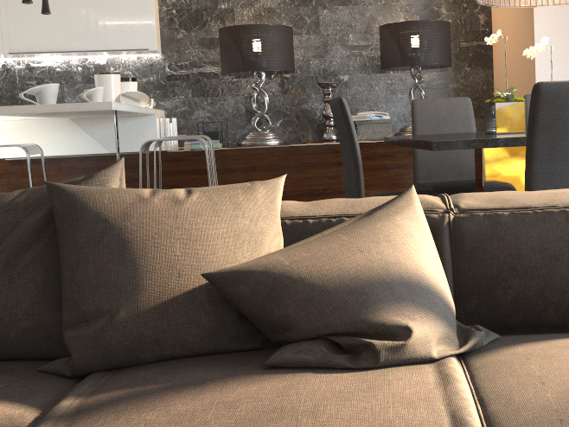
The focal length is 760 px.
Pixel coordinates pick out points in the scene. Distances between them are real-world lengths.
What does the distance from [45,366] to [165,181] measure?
14.6 feet

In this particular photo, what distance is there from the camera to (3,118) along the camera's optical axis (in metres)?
5.72

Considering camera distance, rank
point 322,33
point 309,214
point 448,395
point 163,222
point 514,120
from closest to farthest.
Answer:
point 448,395
point 163,222
point 309,214
point 514,120
point 322,33

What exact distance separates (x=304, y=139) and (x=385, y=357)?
17.6ft

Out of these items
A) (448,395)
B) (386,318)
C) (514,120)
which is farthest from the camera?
(514,120)

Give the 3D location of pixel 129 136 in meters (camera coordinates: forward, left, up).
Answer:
(5.79, 1.15, 0.58)

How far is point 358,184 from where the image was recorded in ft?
11.0

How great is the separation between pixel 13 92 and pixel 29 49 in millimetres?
502

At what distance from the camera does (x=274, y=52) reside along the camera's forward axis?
5.88 metres

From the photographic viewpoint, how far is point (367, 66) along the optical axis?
21.4ft

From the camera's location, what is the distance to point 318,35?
21.2ft

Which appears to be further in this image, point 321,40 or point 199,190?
point 321,40

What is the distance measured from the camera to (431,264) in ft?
4.82

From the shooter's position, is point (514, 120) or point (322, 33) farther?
point (322, 33)

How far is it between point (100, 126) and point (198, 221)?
4451 mm

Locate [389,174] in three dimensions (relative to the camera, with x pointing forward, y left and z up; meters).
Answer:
(5.94, -0.83, 0.31)

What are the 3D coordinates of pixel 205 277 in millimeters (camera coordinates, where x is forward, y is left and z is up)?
(1410, 142, -114)

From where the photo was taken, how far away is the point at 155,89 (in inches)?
253

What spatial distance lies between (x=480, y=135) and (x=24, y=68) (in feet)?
13.9

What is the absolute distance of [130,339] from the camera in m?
1.41

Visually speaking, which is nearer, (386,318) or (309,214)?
(386,318)

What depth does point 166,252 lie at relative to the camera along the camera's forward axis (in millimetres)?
1476

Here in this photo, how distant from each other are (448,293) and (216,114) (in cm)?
521
